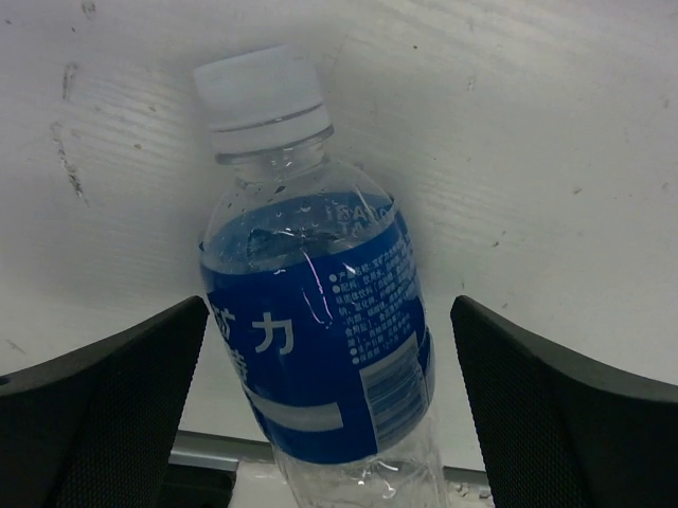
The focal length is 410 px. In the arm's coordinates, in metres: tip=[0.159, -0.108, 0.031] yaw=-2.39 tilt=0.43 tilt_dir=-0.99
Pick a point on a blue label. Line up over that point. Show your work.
Blue label: at (325, 333)
Going straight down, the gripper lands at: (323, 325)
Offset right in the picture ≈ -0.001 m
Offset up in the picture ≈ 0.021 m
Picture right, in the arm's axes = (cos(yaw), sin(yaw)) = (cos(-2.39), sin(-2.39)) = (-0.731, -0.683)
Picture up, in the arm's axes = (-sin(yaw), cos(yaw)) = (0.683, -0.731)
Move = offset right × picture right + offset up × picture up = -0.001 × (-0.731, -0.683) + 0.021 × (0.683, -0.731) = (0.015, -0.015) m
Goal = tip + move = (0.159, -0.108) + (0.015, -0.015) = (0.174, -0.123) m
Distance to move = √(0.015² + (-0.015)²) = 0.021 m
Lined up to begin with (within 0.02 m)? 0.021 ≥ 0.02, so no
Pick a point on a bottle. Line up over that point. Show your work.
Bottle: at (307, 261)
Going straight down, the gripper lands at: (323, 325)
Offset right in the picture ≈ -0.005 m
Offset up in the picture ≈ 0.040 m
Picture right, in the arm's axes = (cos(yaw), sin(yaw)) = (cos(-2.39), sin(-2.39)) = (-0.731, -0.683)
Picture up, in the arm's axes = (-sin(yaw), cos(yaw)) = (0.683, -0.731)
Move = offset right × picture right + offset up × picture up = -0.005 × (-0.731, -0.683) + 0.040 × (0.683, -0.731) = (0.031, -0.026) m
Goal = tip + move = (0.159, -0.108) + (0.031, -0.026) = (0.190, -0.134) m
Distance to move = √(0.031² + (-0.026)²) = 0.040 m
Lined up to begin with (within 0.02 m)? 0.040 ≥ 0.02, so no
